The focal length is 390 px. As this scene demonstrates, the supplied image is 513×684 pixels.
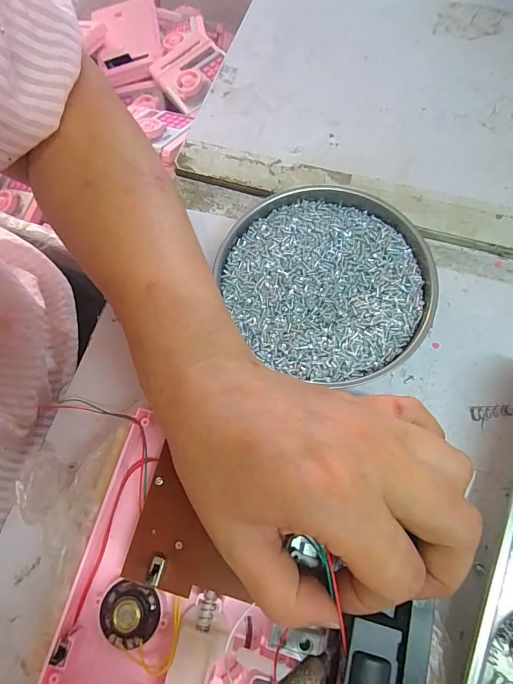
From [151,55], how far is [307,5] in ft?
1.72

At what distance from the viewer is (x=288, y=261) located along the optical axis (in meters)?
0.26

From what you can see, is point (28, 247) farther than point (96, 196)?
Yes

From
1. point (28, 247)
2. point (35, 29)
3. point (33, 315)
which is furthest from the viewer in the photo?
point (28, 247)

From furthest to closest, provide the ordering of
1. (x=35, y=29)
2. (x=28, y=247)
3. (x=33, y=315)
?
(x=28, y=247)
(x=33, y=315)
(x=35, y=29)

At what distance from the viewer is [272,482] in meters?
0.13

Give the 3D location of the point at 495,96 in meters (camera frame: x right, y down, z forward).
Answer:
(0.188, -0.193, 0.303)

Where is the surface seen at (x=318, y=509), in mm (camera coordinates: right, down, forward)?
(20, 55, 126)

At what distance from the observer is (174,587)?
0.18m

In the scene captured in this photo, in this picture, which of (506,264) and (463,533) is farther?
(506,264)

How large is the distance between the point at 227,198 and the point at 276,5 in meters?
0.21

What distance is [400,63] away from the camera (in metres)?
0.32

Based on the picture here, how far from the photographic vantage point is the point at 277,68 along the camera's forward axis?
12.81 inches

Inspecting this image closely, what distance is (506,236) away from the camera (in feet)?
0.85

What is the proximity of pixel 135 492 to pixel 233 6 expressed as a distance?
1079mm

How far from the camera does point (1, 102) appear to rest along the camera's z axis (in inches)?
7.55

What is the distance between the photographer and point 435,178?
28.1 cm

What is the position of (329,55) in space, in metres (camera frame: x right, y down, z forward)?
(0.062, -0.243, 0.328)

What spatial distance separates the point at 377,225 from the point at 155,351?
177 mm

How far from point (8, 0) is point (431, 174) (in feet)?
0.89

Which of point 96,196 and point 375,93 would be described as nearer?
point 96,196

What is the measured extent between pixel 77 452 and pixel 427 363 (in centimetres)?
22.7

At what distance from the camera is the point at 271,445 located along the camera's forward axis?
140 mm
